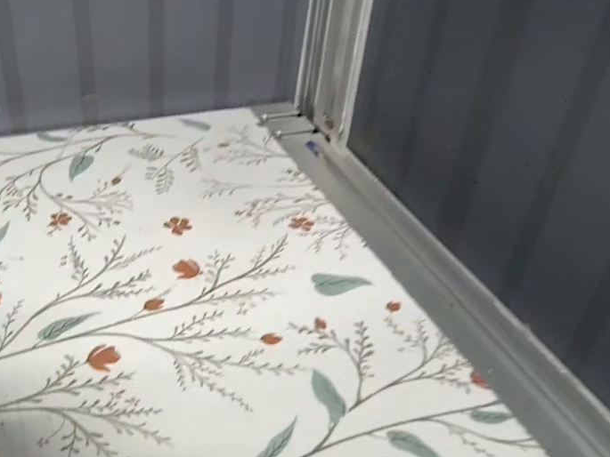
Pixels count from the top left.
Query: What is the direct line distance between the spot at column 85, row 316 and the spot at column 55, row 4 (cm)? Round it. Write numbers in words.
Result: twenty-five centimetres
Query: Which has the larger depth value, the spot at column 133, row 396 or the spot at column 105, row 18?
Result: the spot at column 105, row 18
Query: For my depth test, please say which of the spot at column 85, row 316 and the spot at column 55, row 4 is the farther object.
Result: the spot at column 55, row 4
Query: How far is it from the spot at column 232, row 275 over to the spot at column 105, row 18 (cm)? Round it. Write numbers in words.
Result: twenty-four centimetres
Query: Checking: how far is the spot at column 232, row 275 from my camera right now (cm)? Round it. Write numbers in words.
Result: thirty-two centimetres
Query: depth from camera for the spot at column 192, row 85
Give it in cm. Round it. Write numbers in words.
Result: fifty-one centimetres
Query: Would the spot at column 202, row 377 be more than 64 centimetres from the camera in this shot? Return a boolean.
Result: false
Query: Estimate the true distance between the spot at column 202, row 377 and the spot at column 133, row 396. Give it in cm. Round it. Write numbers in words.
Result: three centimetres
